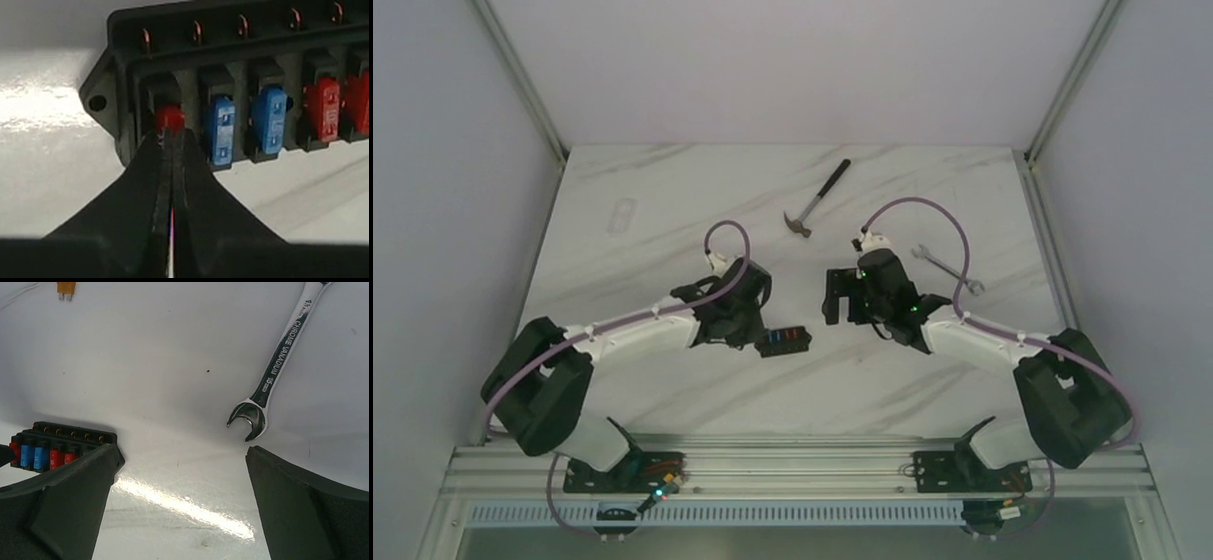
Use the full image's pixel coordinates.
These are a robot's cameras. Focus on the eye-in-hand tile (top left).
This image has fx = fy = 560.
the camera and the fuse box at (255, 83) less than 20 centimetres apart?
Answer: Yes.
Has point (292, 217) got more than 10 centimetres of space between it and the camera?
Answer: Yes.
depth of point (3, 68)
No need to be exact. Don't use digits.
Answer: Sixteen centimetres.
